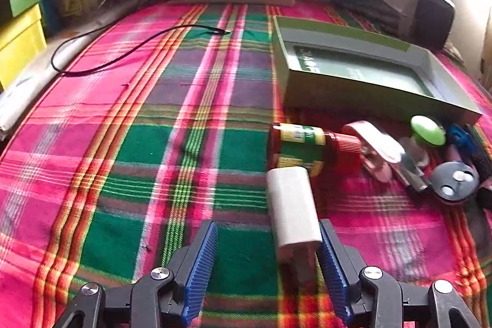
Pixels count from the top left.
If the wrist turned the camera away from the green box near column 337, row 68, would it be turning right or left?
A: right B: left
-> B
Should a rope on the green box near column 337, row 68 be pulled leftwards to centre it in the frame?
A: no B: yes
-> B
